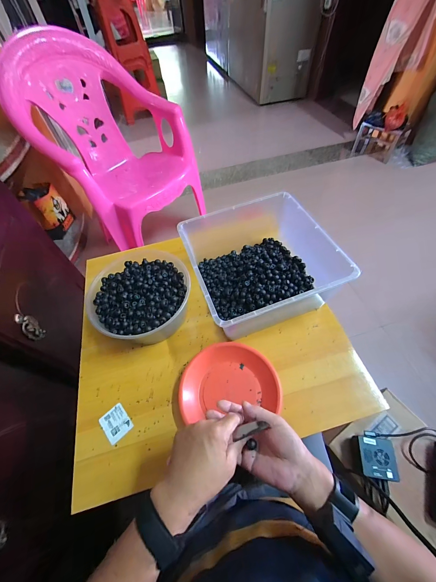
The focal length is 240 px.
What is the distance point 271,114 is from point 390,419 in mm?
2365

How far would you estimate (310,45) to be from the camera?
1.80 metres

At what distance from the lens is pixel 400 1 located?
120.5cm

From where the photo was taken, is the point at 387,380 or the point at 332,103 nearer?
the point at 387,380

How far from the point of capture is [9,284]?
1.666 feet

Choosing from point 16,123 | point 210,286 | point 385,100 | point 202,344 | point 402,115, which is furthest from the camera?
point 385,100

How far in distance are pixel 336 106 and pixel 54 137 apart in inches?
83.52

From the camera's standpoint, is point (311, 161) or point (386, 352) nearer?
point (386, 352)

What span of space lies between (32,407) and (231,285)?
523 millimetres

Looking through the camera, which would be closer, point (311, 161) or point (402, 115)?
point (402, 115)

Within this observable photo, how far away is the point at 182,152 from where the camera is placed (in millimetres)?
1121

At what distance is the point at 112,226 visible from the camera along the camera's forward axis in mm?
1032

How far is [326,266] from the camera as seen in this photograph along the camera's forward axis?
0.54 metres

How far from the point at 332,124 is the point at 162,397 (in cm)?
216.5

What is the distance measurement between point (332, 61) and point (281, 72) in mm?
383

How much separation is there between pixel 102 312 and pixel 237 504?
1.513 feet

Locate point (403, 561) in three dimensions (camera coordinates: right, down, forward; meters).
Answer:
(0.216, 0.314, 0.278)

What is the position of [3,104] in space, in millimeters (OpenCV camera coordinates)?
(-765, -666, 855)

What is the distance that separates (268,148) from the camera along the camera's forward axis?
85.85 inches

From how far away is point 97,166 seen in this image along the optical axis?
1149 millimetres

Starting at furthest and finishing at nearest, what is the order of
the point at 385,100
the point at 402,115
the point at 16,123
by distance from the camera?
the point at 385,100, the point at 402,115, the point at 16,123

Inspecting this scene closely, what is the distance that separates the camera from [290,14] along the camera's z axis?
1676mm

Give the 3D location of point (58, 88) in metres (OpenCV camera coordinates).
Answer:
(-0.649, -0.823, 0.977)
